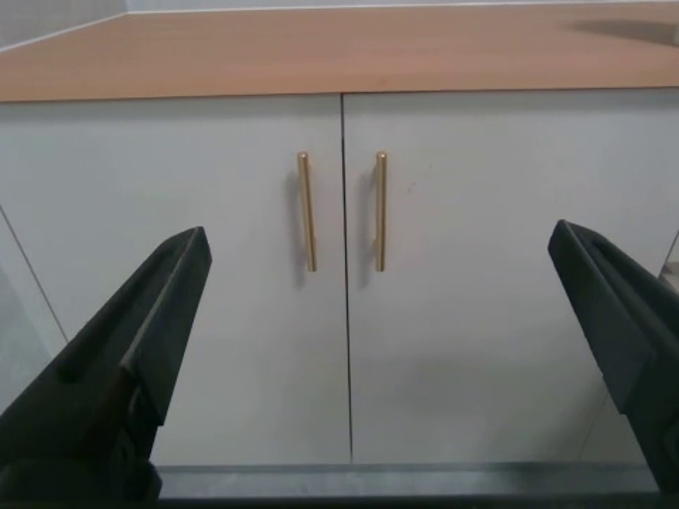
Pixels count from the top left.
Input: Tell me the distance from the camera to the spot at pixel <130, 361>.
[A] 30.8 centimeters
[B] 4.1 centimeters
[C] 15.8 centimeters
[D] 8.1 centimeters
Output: D
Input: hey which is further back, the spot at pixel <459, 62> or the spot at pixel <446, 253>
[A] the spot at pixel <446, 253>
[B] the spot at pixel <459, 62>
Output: A
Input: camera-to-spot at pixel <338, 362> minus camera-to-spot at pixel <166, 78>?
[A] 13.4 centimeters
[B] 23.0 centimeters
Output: B
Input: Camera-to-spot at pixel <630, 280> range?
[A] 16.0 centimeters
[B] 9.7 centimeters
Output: B
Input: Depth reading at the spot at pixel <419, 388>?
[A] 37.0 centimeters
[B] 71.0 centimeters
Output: B
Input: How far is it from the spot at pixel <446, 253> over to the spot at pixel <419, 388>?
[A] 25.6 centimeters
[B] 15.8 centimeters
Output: A
